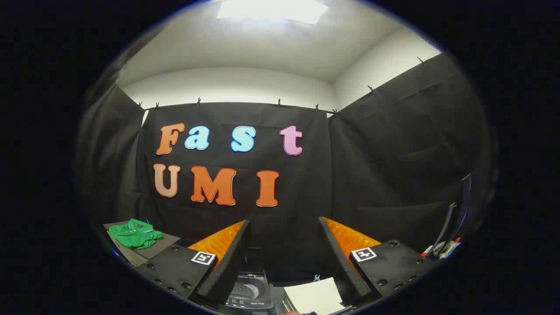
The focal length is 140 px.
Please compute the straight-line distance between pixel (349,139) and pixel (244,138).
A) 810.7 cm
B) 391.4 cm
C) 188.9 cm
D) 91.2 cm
D

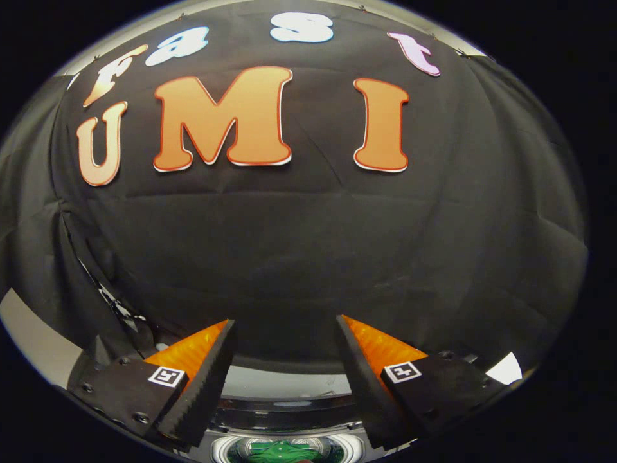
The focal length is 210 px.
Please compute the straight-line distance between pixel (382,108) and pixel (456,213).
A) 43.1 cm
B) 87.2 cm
A

